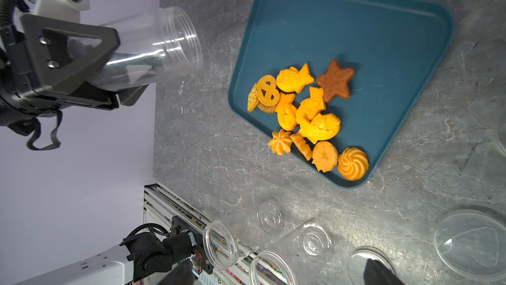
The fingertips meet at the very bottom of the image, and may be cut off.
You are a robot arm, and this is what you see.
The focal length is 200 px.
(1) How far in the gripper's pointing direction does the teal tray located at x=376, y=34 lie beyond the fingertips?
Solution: About 0.229 meters.
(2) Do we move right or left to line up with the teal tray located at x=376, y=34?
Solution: Right.
